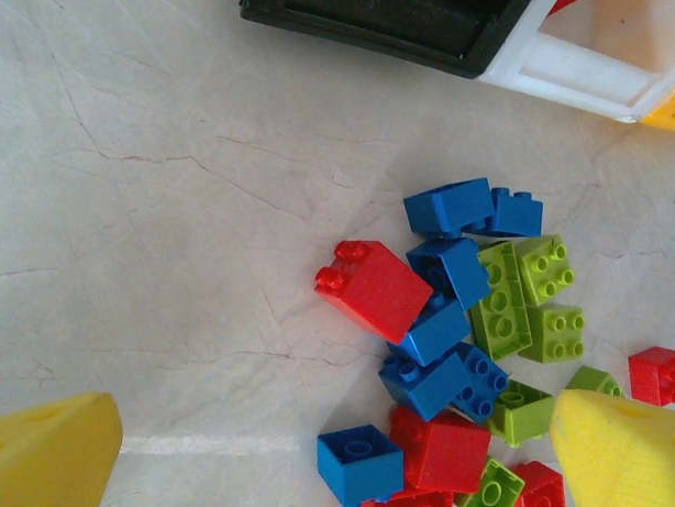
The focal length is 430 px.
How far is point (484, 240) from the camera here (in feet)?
0.829

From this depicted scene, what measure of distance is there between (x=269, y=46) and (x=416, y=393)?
6.96 inches

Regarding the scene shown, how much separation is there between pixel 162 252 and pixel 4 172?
0.213 feet

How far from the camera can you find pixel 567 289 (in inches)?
11.16

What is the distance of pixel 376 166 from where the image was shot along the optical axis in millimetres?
226

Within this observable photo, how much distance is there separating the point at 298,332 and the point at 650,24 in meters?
0.267

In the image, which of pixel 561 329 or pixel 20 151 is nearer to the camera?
pixel 20 151

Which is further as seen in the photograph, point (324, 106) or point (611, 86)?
point (611, 86)

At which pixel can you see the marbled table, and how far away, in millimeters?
(152, 206), 184 millimeters

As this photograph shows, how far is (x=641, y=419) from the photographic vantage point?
76 mm

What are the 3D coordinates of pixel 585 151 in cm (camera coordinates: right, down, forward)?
(16.5, -6.8, 28.7)

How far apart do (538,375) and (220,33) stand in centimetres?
26.6

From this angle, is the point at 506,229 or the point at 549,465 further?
the point at 549,465

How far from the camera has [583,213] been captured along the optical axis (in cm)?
28.7

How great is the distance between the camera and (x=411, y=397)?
0.203 metres

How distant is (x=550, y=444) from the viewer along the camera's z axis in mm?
279

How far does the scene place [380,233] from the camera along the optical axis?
228mm

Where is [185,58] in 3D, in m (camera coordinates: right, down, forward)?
(-0.067, -0.086, 0.187)
